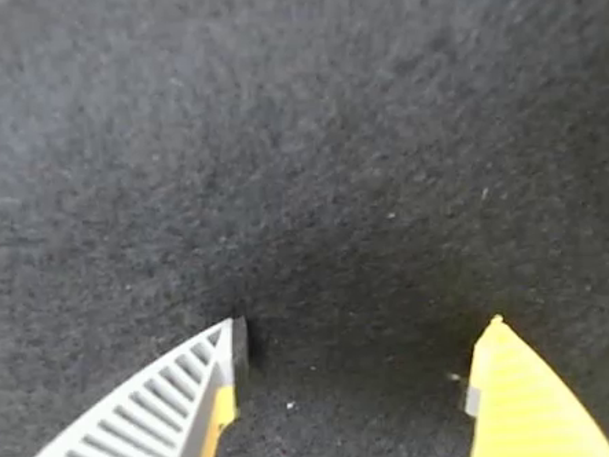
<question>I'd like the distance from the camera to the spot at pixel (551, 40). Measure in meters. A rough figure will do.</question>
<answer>0.07m.</answer>
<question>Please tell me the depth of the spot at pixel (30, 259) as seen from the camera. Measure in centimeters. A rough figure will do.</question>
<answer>9cm.</answer>
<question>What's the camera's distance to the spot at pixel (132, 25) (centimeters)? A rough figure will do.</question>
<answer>7cm.</answer>
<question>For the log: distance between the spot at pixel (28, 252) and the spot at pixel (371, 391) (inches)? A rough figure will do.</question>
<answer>2in.</answer>
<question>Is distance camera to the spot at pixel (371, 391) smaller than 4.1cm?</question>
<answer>No.</answer>
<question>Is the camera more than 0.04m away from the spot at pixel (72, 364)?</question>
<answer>Yes.</answer>
